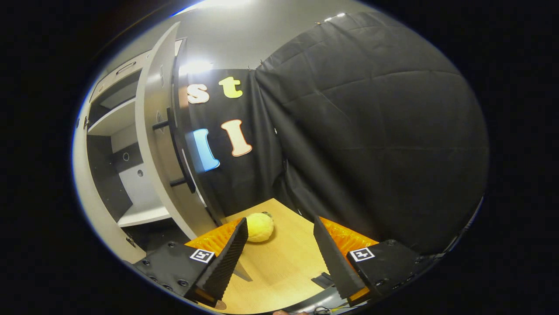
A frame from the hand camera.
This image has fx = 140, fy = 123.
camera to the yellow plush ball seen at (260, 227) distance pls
Close to 549 millimetres.
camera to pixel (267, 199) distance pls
Close to 1081 millimetres.
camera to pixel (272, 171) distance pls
Close to 1094 millimetres.
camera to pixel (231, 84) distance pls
Close to 1012 millimetres.
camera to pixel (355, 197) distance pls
Close to 695 millimetres.
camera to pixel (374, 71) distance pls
Close to 388 millimetres.
